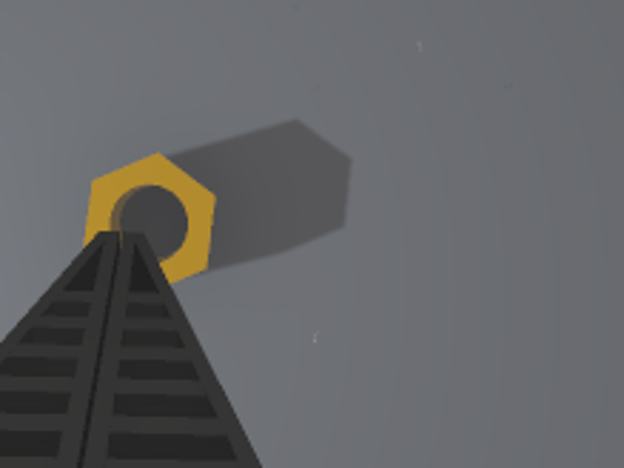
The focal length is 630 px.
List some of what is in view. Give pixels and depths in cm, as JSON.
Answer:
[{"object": "nut", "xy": [166, 175], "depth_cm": 19.0}]

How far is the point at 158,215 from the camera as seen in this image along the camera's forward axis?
0.689 ft

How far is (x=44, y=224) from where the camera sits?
0.671ft

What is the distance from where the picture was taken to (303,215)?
0.713 ft

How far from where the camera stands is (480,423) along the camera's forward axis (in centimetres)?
22.9

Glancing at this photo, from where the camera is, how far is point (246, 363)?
0.713ft
